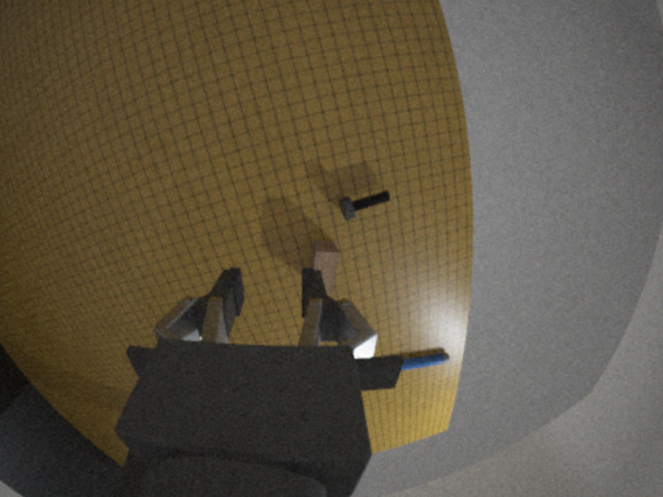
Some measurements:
[INFO] the block near (325, 262) camera distance: 29.2 centimeters.
[INFO] the bolt near (362, 203) distance from lens: 28.6 centimeters.
[INFO] the marker near (425, 361) depth estimate: 40.9 centimeters.
[INFO] depth at the surface at (382, 195): 28.7 centimeters.
[INFO] depth of the surface at (50, 301): 28.6 centimeters.
